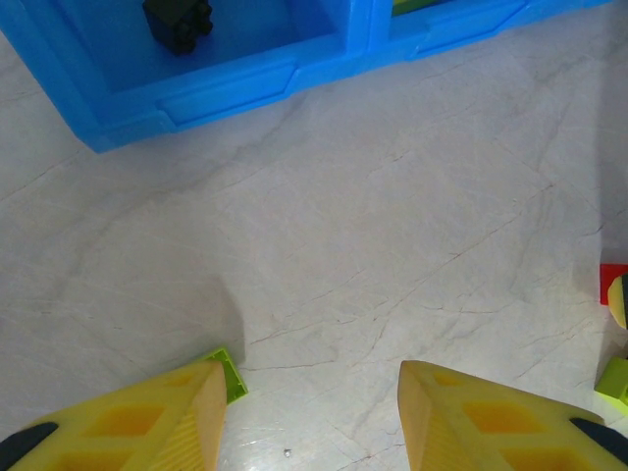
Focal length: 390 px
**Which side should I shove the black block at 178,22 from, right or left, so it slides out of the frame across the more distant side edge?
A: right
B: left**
B: left

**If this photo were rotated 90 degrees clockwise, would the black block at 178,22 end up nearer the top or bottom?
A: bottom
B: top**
B: top

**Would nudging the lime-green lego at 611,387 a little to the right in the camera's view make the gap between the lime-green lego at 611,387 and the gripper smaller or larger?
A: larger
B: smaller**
A: larger

